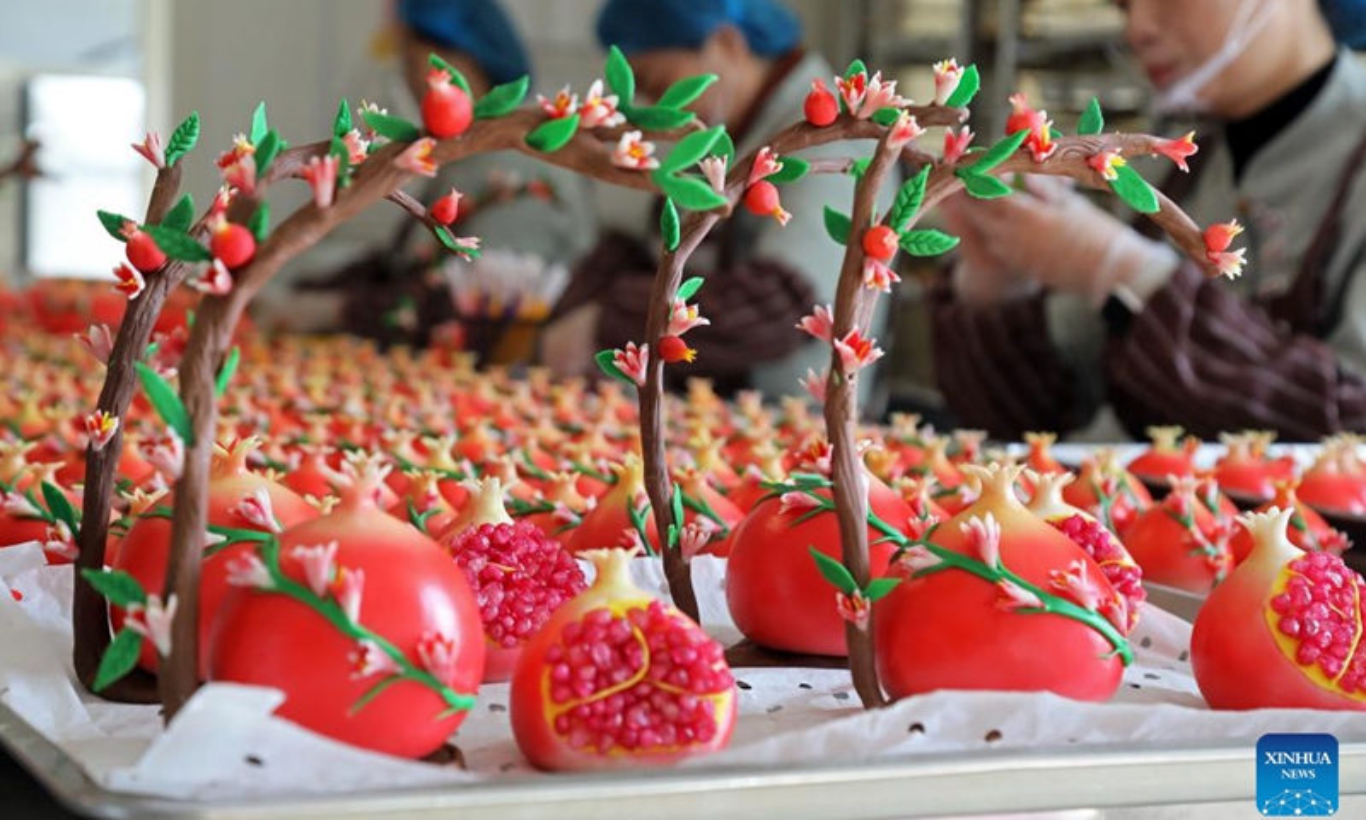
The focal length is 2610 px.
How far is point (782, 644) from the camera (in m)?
1.00
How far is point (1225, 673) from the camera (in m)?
0.93
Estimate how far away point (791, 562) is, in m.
0.98
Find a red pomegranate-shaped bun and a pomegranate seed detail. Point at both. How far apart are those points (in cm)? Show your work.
Red pomegranate-shaped bun: at (356, 624), depth ≈ 80.9 cm
Pomegranate seed detail: at (636, 682), depth ≈ 82.9 cm
Offset in the image plane ≈ 8.9 cm
Depth offset = 82.9 - 80.9 = 2.0 cm
Distance = sqrt(offset in the image plane^2 + depth offset^2) = sqrt(8.9^2 + 2.0^2) = 9.1 cm
